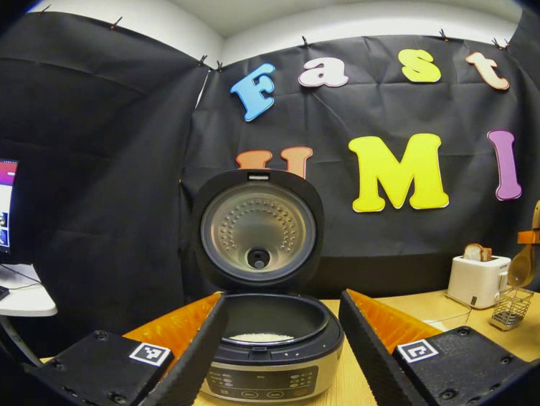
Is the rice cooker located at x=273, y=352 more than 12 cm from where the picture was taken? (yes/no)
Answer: Yes.
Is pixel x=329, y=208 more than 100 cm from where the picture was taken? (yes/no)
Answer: No.
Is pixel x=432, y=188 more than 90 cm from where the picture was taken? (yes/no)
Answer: No.
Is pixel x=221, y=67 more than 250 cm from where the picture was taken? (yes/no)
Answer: No.
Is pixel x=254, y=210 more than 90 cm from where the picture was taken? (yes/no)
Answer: No.
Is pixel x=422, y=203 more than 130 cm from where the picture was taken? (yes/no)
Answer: No.
